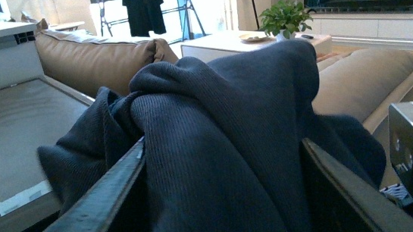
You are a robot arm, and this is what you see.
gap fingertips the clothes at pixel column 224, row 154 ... 20 mm
